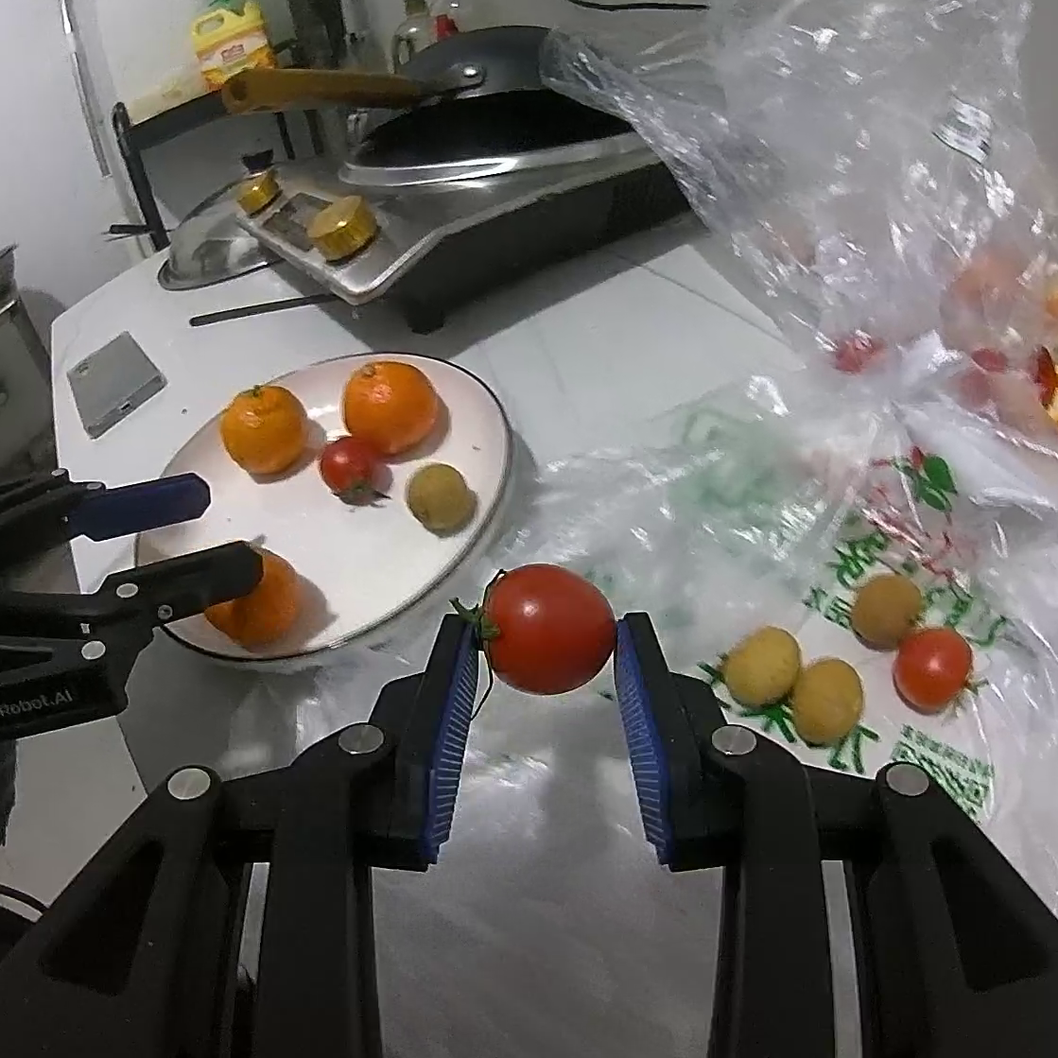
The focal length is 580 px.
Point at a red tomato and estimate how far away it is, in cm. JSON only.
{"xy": [552, 621], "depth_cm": 11.0}
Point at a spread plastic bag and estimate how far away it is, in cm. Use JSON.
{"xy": [1025, 615], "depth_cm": 14.9}
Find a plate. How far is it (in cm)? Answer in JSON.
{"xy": [382, 557], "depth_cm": 22.6}
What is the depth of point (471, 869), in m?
0.144
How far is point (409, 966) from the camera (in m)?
0.121
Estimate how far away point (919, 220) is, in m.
0.225
